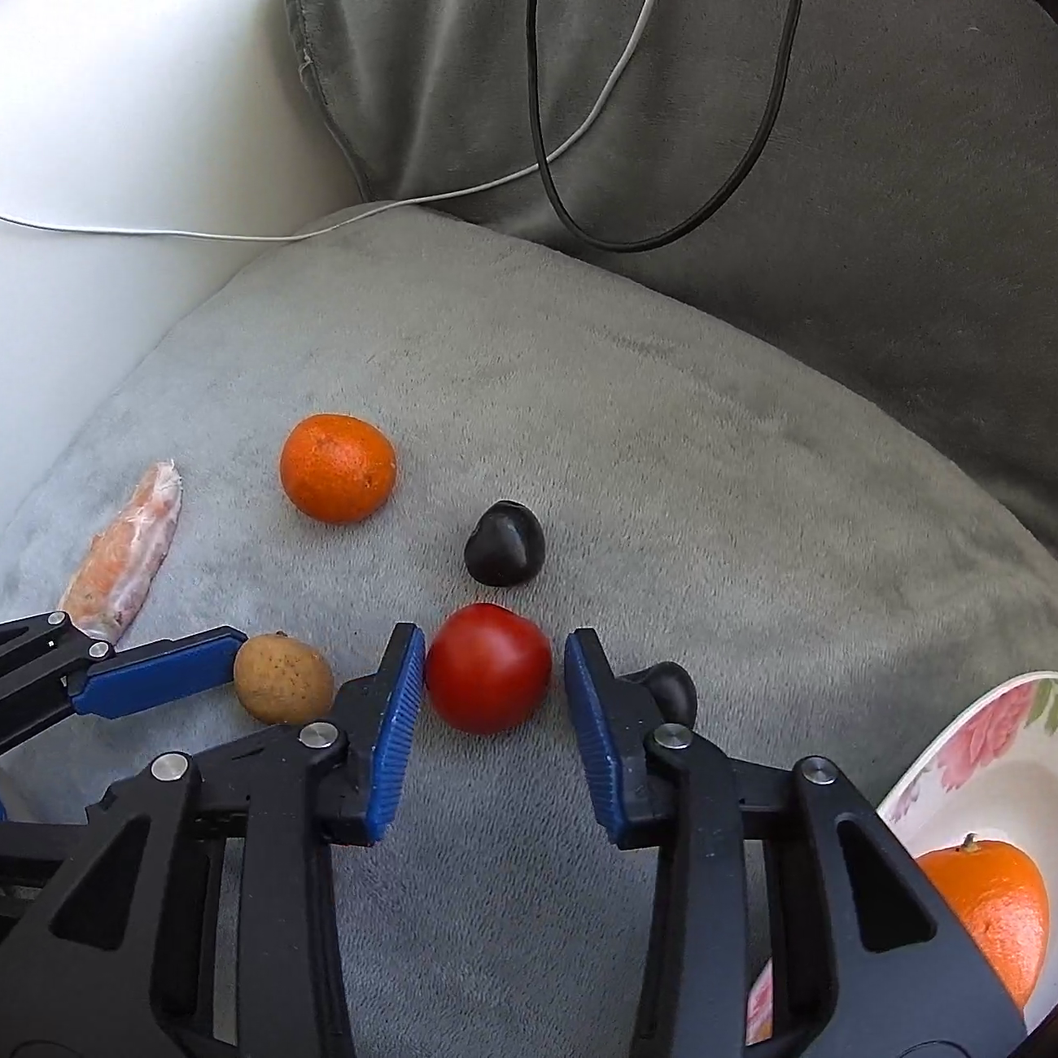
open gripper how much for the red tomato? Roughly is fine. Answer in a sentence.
The width of the red tomato is 30 millimeters.
